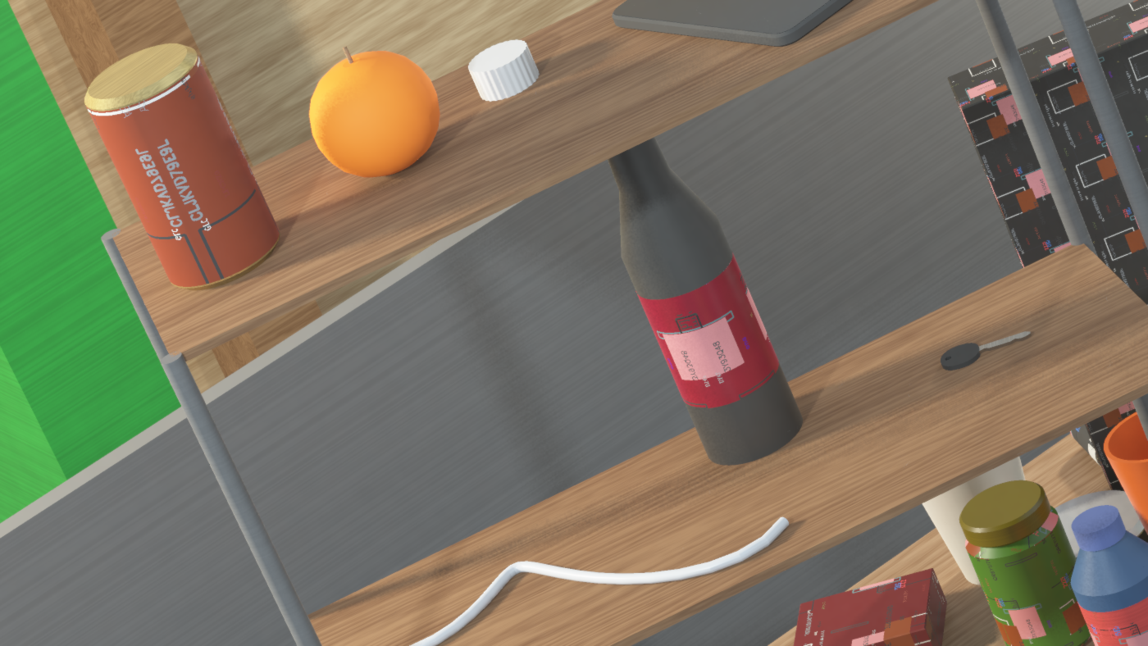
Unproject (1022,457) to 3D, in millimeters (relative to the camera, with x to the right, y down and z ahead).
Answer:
(333, 100, 3768)

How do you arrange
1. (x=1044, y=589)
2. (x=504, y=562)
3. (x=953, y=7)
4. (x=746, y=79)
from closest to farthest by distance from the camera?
(x=746, y=79) → (x=504, y=562) → (x=1044, y=589) → (x=953, y=7)

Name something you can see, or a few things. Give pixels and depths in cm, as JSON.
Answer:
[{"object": "bottle", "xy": [701, 311], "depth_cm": 290.0}, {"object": "key", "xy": [973, 352], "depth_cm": 294.8}]

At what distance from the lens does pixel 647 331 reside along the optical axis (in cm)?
357.9

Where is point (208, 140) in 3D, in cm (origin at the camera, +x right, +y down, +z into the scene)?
(-19.6, -9.8, 272.3)

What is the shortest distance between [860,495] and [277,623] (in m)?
0.724

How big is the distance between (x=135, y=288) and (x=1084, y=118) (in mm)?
651

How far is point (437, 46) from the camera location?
579.0cm

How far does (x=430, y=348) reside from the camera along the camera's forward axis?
3.491m

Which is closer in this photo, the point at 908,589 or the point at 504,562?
the point at 504,562

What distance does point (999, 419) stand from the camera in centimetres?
287.0

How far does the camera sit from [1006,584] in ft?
10.318

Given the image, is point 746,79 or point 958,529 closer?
point 746,79

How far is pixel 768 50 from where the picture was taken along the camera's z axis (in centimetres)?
274.5

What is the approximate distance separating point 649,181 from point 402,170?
0.539ft

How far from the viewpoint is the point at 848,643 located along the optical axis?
10.602ft

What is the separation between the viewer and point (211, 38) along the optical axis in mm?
5657

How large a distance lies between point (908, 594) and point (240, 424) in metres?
0.484
